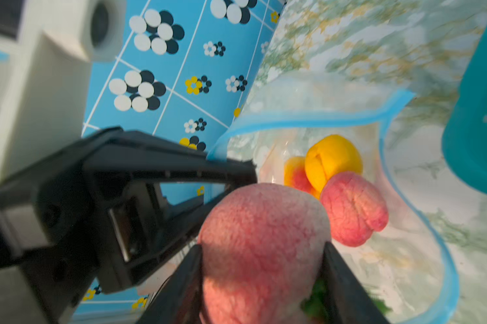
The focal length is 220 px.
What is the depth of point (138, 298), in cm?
63.8
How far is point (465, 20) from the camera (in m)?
0.28
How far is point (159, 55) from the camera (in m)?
0.53
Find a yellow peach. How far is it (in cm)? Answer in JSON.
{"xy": [332, 157], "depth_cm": 24.6}
